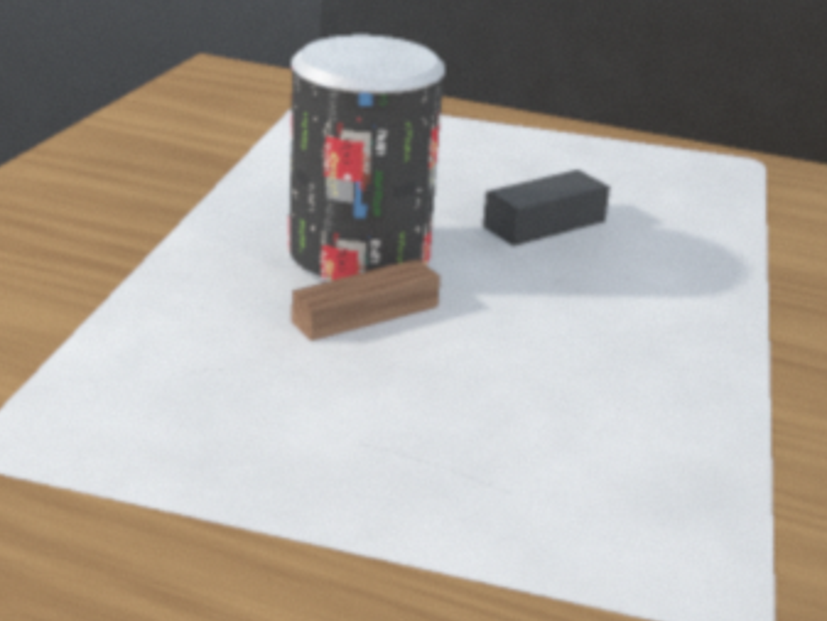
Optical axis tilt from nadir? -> 60 deg
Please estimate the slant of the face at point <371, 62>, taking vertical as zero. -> 90 deg
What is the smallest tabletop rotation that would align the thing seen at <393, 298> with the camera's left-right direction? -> 33 deg
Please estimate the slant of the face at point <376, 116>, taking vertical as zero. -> 0 deg
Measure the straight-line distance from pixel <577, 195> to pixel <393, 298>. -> 5.8 in
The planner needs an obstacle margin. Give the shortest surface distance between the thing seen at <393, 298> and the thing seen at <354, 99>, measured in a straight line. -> 0.2 in
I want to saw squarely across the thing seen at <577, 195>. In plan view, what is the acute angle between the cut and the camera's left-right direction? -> 53 deg
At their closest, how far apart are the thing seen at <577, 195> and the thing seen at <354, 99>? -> 1.7 in
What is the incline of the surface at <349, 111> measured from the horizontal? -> 90 deg
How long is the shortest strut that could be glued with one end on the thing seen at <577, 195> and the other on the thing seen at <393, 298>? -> 2.9 in
